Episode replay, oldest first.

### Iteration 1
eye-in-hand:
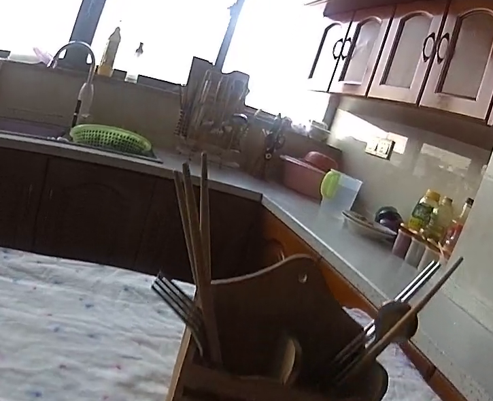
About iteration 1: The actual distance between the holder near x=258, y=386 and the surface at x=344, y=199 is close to 148.7 cm.
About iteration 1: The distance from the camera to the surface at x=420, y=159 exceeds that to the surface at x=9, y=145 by 47.6 cm.

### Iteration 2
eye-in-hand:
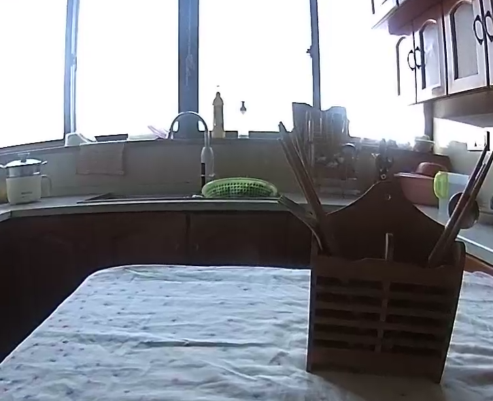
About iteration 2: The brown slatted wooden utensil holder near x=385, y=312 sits 38.2 cm from the camera.
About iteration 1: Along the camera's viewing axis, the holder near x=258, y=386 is 26.7 cm out.
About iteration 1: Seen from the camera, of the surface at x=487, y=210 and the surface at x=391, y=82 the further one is the surface at x=391, y=82.
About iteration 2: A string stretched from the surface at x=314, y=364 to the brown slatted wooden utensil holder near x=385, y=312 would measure 8.9 cm.
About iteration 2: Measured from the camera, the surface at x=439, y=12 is 163.9 cm away.
